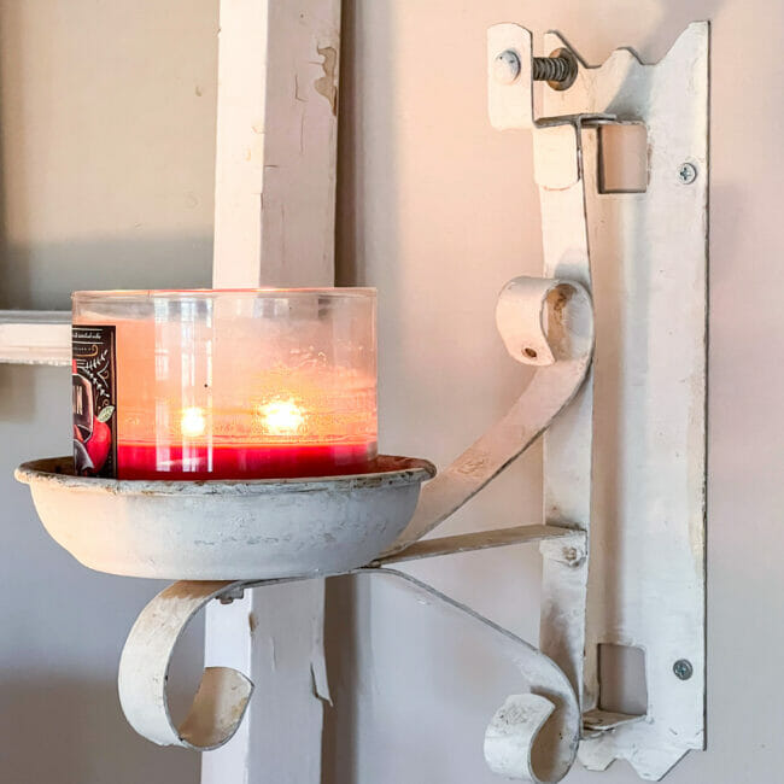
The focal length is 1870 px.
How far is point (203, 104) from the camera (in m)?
0.870
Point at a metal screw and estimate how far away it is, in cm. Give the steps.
Position in the image: (540, 69)
Edge pixels: (493, 66), (575, 69)
Span in the image = √((575 − 493)² + (69 − 66)²) = 82 px
Physical span ≈ 3.1 cm
Distance from the camera = focal length × physical span ÷ span in the image = 1870 × 3.1 ÷ 82 = 70.7 cm
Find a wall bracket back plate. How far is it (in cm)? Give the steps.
Position in the image: (626, 378)
Edge pixels: (614, 52), (644, 776)
Span in the image = √((644 − 614)² + (776 − 52)²) = 725 px
Physical span ≈ 28.1 cm
Distance from the camera = focal length × physical span ÷ span in the image = 1870 × 28.1 ÷ 725 = 72.5 cm
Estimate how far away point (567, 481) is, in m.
0.727
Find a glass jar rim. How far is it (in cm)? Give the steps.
Position in the image: (223, 291)
Edge pixels: (71, 293), (375, 291)
Span in the image = √((375 − 71)² + (293 − 291)²) = 304 px
Physical span ≈ 10.2 cm
Distance from the camera = focal length × physical span ÷ span in the image = 1870 × 10.2 ÷ 304 = 62.7 cm
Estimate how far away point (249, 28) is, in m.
0.768
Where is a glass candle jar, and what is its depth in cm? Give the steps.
Position in the image: (224, 382)
Edge pixels: (75, 385), (374, 380)
Span in the image = √((374 − 75)² + (385 − 380)²) = 299 px
Physical span ≈ 10.0 cm
Distance from the camera = focal length × physical span ÷ span in the image = 1870 × 10.0 ÷ 299 = 62.5 cm
